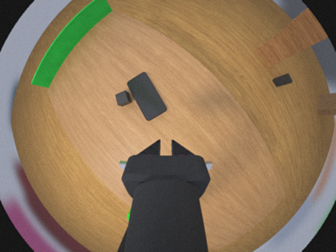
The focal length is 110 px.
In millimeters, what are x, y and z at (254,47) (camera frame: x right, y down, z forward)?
(1047, -952, 863)

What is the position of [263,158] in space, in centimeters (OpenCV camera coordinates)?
(36.9, 12.5, 32.1)

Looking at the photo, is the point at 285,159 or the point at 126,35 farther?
the point at 285,159

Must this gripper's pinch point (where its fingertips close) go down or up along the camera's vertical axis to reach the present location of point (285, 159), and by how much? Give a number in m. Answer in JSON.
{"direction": "down", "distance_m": 0.436}

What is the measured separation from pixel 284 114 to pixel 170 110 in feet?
5.137

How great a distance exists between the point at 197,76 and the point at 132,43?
25.8 cm

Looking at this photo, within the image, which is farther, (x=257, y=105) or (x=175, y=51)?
(x=257, y=105)

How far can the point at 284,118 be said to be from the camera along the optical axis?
2.940ft

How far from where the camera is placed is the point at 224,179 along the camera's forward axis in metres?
0.333

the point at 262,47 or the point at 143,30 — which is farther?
the point at 262,47

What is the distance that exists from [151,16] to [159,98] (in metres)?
1.362

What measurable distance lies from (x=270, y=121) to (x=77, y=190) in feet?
8.696

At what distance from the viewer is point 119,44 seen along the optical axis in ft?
1.049

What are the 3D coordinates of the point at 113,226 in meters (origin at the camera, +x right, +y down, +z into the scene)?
(-0.815, 1.501, 1.101)

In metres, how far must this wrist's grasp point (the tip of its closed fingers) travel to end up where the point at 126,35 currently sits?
0.423

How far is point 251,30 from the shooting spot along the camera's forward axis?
0.839 meters

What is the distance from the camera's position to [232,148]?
0.325 meters

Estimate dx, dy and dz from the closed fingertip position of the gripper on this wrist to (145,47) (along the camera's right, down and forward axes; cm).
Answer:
(-7.4, -29.3, 14.4)

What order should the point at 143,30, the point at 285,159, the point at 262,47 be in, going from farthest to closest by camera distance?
the point at 285,159, the point at 262,47, the point at 143,30

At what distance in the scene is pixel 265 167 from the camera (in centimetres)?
32.2

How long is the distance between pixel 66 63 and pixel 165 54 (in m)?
0.492

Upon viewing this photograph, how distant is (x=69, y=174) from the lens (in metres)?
1.075

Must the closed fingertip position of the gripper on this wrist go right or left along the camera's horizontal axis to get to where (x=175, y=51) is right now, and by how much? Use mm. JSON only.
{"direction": "right", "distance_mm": 28}

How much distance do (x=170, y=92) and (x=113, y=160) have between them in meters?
0.289

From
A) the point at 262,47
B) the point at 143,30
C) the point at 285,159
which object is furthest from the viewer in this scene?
the point at 285,159

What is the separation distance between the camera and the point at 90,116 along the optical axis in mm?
341

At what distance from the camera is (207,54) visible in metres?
0.910
